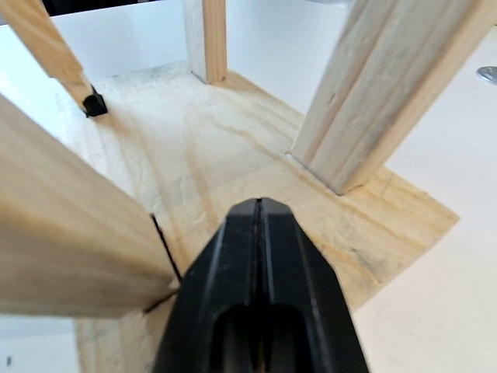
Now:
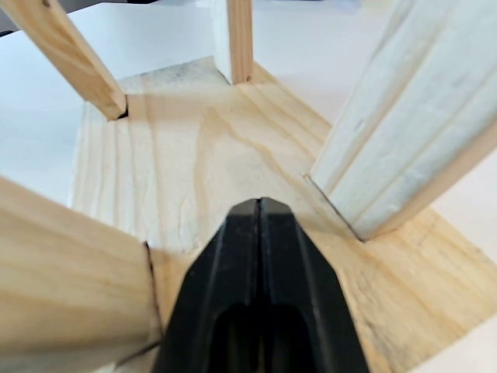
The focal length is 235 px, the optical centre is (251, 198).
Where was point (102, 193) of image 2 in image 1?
[232, 93]
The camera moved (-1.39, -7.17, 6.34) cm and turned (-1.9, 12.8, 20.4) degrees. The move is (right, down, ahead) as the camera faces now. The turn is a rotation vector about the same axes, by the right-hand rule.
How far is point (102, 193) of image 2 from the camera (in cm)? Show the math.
Same point in image 1: (232, 93)
Lens distortion: small
With the camera's turn undone = (232, 93) rotated by (1.9, -12.8, -20.4) degrees = (137, 101)
Shift in y = 101 - 193 = -92 px
Pixels from centre = 101 - 198 = -97 px
Depth = (focal length * move down - pixels from centre * move ahead) / shift = (235 * (-7.17) - (-97) * 6.34) / (-92) = (-1684.95 - (-614.98)) / (-92) = -1069.97 / (-92) = 11.6 cm
